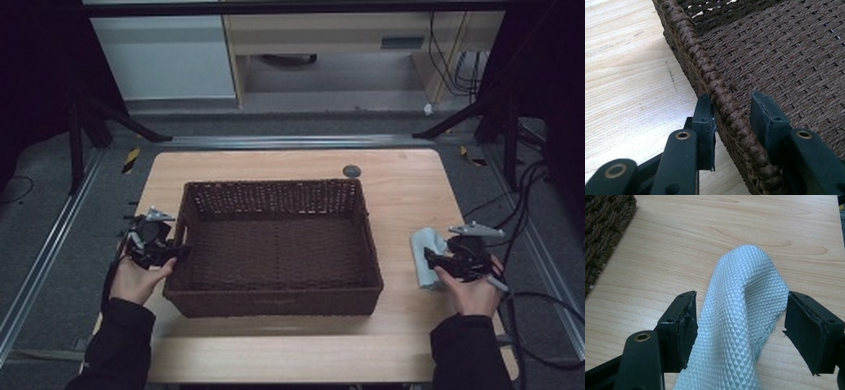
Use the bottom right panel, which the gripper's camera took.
For point (812, 314) versus point (667, 248), the deeper object is point (667, 248).
The depth of point (761, 244) is 8 inches.
The camera is separated from point (790, 314) by 4 inches.
Measured from the camera, point (599, 338) is 6 inches away.
The distance from the camera to point (801, 363) is 6 inches.
The range from the camera to point (617, 278) is 7 inches.
Measured point to point, point (599, 338) and point (667, 248) are 4 inches apart.
Measured in 3D, the distance from point (761, 244) to point (617, 278) is 6 inches.
